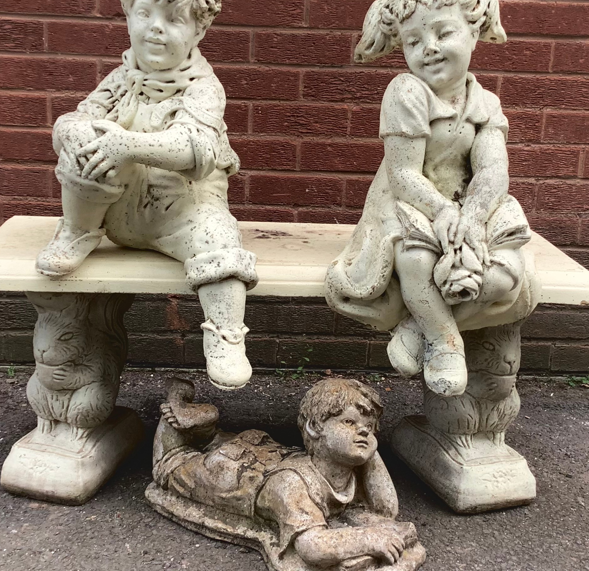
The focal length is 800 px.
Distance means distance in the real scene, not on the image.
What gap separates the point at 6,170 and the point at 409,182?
201cm

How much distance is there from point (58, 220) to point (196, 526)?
4.11 ft

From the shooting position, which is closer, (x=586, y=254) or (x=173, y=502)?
(x=173, y=502)

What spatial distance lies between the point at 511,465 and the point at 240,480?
970 mm

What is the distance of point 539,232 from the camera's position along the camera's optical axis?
12.4ft

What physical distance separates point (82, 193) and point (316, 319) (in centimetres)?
171

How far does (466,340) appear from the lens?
277cm

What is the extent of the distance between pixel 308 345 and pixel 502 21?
1.73 metres

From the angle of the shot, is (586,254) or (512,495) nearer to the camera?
(512,495)

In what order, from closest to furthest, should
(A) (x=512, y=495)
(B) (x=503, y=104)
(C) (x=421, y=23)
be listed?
(C) (x=421, y=23) < (A) (x=512, y=495) < (B) (x=503, y=104)

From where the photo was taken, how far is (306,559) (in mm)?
2313

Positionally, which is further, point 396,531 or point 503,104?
point 503,104

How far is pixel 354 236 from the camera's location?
2682 millimetres

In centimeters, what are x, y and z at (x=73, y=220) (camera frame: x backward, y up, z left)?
(-252, 21, 70)

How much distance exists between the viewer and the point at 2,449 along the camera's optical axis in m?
3.13

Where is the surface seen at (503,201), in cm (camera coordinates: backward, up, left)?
(-245, 26, -64)

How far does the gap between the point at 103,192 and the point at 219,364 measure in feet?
2.07

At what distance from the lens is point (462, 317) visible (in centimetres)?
242

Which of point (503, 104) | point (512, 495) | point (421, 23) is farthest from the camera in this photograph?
point (503, 104)

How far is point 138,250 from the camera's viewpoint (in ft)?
9.02

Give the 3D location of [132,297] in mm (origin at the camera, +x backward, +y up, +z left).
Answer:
(-2966, -43, 601)

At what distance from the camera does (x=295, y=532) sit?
91.8 inches

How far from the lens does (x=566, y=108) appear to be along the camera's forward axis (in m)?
3.62
